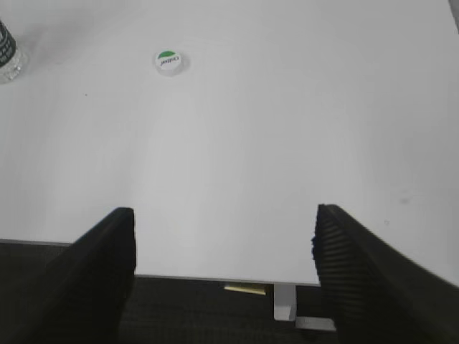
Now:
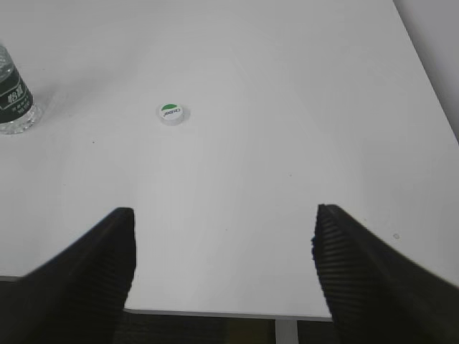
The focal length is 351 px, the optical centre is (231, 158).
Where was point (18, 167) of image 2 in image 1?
[5, 121]
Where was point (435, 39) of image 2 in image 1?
out of view
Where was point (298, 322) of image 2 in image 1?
[297, 286]
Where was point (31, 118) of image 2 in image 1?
[18, 65]
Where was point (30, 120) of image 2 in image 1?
[16, 68]
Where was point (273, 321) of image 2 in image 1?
[272, 284]
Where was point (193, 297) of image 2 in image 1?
[192, 262]
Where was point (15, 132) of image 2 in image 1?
[1, 82]
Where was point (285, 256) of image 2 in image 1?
[286, 222]
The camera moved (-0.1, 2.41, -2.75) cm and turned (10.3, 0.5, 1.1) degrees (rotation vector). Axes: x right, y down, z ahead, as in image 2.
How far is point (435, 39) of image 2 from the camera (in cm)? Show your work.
Match in image 1: out of view, so can't triangulate
Depth by eye ≈ 55.8 cm
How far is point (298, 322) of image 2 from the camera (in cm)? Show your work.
Match in image 1: (297, 286)
Lens distortion: small
With the camera's turn undone = (297, 286) rotated by (-10.3, -0.5, -1.1) degrees = (303, 362)
Shift in y = 362 - 322 = 40 px
Pixels from centre = 362 - 158 = 204 px
Depth = (focal length × move down - pixels from centre × move ahead) / shift = (351 × 2.41 - 204 × (-2.75)) / 40 = (845.91 - (-561)) / 40 = 1406.91 / 40 = 35.2 cm
